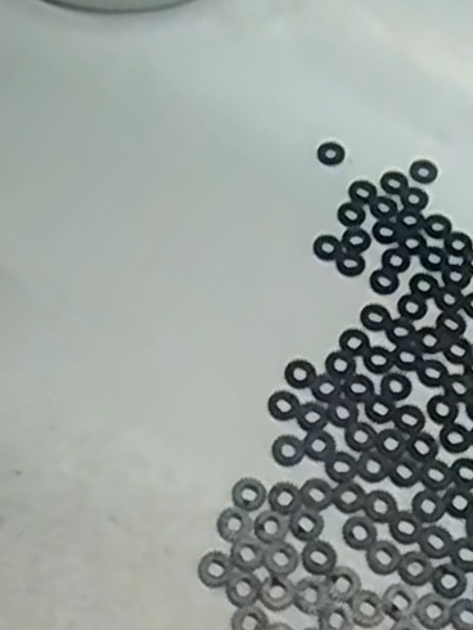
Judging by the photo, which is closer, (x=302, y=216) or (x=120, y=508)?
(x=120, y=508)

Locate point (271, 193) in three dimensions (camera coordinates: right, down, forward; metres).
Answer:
(0.014, -0.046, 0.334)

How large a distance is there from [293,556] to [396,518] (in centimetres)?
3.5

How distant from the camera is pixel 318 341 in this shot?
0.303 meters

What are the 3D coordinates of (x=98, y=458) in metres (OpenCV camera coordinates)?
(-0.044, 0.046, 0.284)

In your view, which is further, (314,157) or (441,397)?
(314,157)

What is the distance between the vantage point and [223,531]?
10.63 inches

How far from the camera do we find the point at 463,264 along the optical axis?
318 mm

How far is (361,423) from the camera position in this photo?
0.942 feet

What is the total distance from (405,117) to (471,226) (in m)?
0.056

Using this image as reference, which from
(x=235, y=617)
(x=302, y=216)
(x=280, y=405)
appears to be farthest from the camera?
(x=302, y=216)

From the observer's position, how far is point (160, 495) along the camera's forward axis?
0.909 feet

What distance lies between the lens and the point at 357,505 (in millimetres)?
274

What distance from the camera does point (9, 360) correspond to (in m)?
0.302

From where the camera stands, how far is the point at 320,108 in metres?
0.352

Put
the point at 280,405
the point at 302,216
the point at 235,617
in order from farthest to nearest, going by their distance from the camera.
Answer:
the point at 302,216 → the point at 280,405 → the point at 235,617

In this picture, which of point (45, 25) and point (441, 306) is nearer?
point (441, 306)

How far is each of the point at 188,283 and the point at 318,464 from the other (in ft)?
0.275

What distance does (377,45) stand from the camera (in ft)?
1.207

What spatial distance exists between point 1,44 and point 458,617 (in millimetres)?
265

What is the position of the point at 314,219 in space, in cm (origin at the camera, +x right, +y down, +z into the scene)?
(2.9, -3.6, 32.7)

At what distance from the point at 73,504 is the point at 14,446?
0.090 ft
